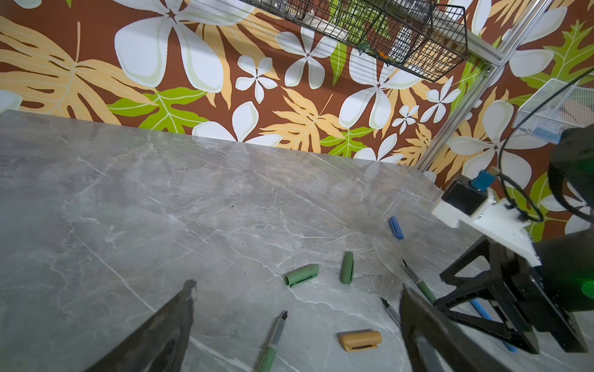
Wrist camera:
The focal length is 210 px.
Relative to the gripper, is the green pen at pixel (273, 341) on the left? Yep
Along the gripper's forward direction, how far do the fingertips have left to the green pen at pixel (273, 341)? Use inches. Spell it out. Three inches
